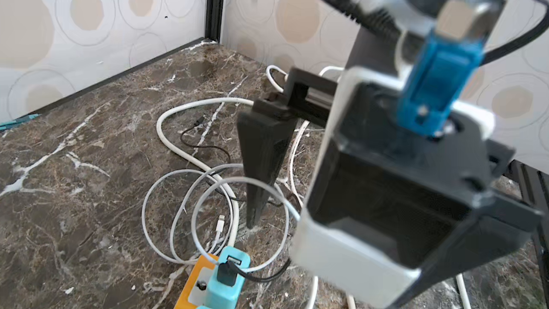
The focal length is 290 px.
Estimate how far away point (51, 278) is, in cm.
27.4
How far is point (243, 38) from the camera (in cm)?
73.4
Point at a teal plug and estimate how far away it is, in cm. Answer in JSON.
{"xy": [224, 286], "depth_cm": 22.2}
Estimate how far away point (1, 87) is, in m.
0.41
